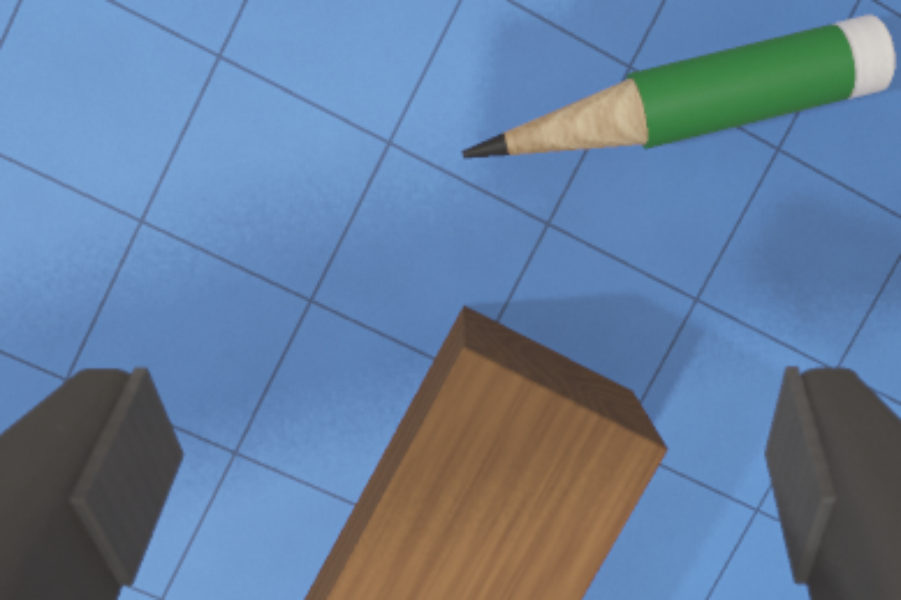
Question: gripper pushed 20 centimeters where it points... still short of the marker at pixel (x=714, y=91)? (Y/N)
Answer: N

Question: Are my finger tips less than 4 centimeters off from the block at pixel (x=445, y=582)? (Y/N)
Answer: N

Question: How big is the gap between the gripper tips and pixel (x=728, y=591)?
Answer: roughly 16.7 centimeters

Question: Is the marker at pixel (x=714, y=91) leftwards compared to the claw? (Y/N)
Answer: N

